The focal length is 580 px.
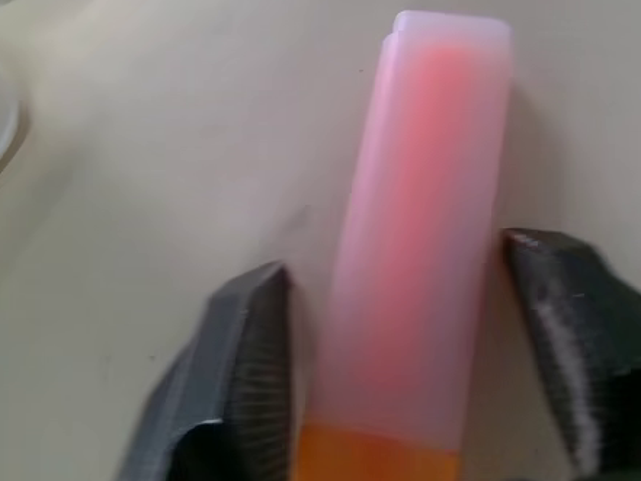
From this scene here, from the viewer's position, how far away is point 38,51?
12.3 cm

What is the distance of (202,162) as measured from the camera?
0.113 metres

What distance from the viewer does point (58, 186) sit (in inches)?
4.48

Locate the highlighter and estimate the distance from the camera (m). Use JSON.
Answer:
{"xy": [426, 183], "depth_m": 0.095}

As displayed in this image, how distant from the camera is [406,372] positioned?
86mm

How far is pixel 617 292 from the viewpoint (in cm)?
7.3

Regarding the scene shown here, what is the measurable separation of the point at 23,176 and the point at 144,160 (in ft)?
0.079

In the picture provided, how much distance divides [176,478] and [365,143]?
0.208 ft

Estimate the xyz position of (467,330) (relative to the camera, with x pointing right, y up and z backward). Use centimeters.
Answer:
(2.3, -1.4, -8.8)

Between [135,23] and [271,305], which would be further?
[135,23]

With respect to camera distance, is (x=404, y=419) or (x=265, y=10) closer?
(x=404, y=419)

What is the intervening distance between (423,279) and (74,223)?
6.8 cm

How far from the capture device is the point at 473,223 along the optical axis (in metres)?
0.092

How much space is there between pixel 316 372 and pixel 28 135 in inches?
3.05

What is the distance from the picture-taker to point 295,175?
10.8cm

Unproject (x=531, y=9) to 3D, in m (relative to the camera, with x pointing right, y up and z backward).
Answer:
(0.042, 0.046, -0.112)

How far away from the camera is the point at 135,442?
2.62 inches

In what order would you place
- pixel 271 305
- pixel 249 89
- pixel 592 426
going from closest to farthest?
pixel 592 426 < pixel 271 305 < pixel 249 89
